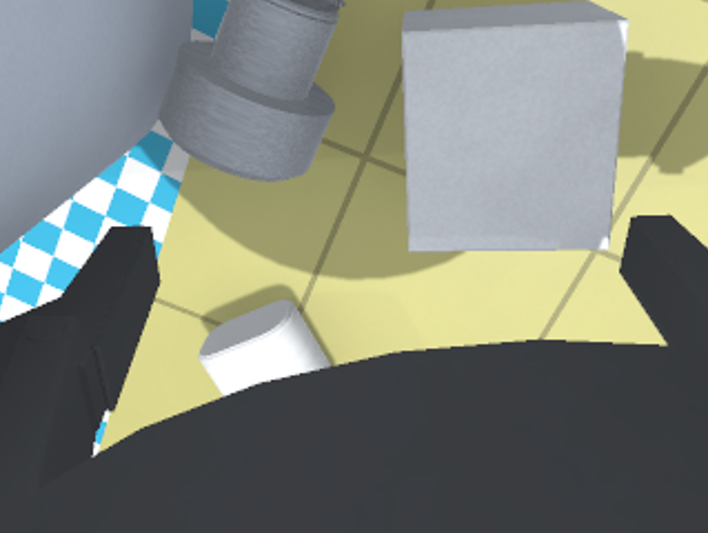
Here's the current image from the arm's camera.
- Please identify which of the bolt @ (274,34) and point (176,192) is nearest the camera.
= bolt @ (274,34)
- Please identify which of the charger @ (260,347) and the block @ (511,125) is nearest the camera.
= block
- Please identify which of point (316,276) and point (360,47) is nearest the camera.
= point (360,47)
